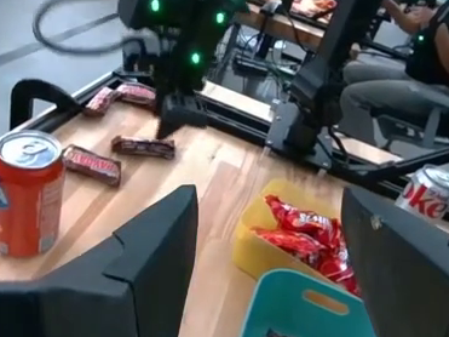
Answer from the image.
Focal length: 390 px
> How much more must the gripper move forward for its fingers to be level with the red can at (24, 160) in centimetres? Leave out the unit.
22.3
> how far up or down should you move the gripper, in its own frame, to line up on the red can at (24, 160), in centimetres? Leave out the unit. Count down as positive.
8.3
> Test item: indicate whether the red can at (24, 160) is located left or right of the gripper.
left
